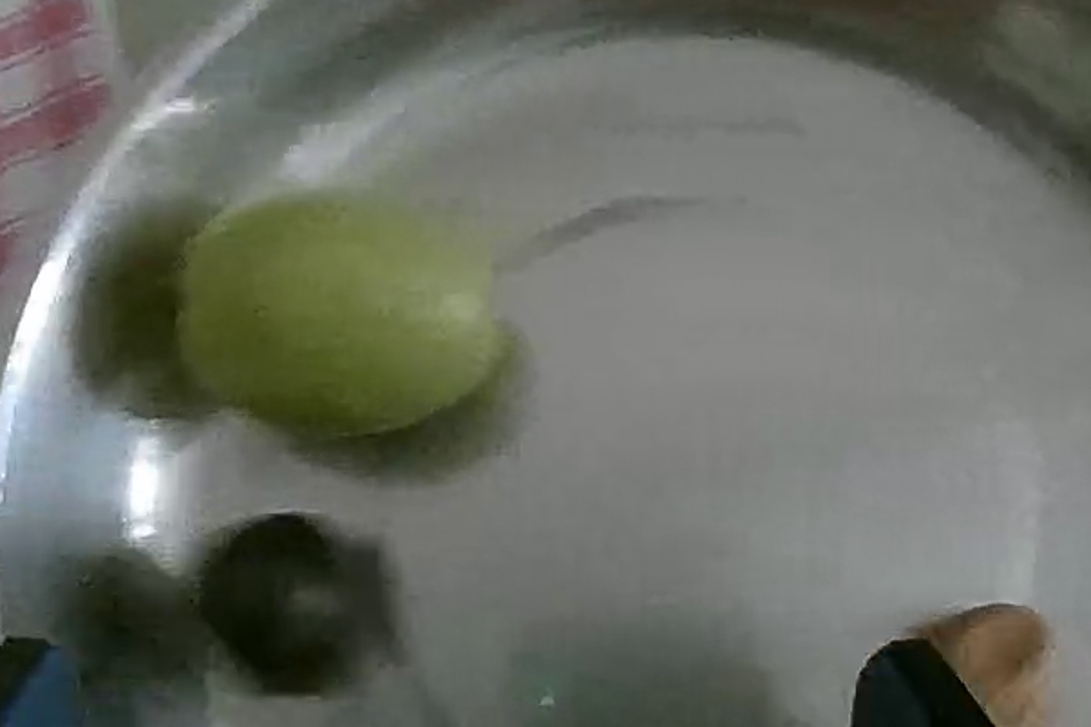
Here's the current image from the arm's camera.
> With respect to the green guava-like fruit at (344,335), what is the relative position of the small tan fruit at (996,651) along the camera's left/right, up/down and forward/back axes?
94 millimeters to the right, 46 millimeters down and 17 millimeters back
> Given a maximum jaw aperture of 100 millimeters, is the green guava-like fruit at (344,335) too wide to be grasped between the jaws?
nope
